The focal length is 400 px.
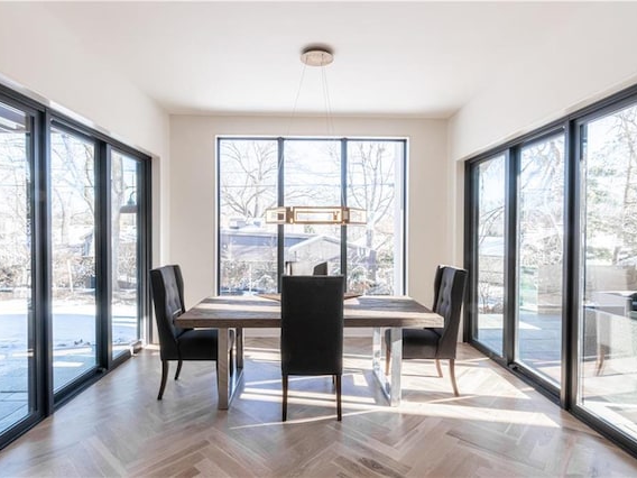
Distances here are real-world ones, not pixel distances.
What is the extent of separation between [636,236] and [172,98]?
430 cm

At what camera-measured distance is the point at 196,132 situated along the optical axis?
16.5ft

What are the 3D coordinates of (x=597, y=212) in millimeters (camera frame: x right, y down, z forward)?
(1943, -184, 2816)

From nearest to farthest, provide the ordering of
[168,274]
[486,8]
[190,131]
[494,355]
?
1. [486,8]
2. [168,274]
3. [494,355]
4. [190,131]

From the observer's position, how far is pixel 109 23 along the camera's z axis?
278 centimetres

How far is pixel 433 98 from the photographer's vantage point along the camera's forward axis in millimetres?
4336

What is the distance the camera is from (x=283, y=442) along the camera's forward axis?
2579 millimetres

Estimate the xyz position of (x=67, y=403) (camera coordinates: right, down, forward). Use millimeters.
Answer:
(-1953, 1279, 3133)

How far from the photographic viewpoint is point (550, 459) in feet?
7.83

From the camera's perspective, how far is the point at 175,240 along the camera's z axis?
16.6 ft

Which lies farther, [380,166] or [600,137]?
[380,166]

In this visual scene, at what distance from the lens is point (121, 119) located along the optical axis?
3.74 meters

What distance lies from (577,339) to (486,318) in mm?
1601

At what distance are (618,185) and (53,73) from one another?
3.87 meters

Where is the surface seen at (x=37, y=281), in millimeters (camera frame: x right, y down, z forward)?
(-1960, 293, 2805)

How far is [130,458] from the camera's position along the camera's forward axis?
7.86 ft

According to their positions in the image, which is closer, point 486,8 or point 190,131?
point 486,8

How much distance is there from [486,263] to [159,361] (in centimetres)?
371

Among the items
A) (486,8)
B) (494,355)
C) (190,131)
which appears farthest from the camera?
(190,131)

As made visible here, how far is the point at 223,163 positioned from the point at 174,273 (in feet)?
6.73

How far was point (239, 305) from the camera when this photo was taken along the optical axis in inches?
136

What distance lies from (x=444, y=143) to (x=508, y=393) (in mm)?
3073

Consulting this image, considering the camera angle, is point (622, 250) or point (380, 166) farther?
point (380, 166)
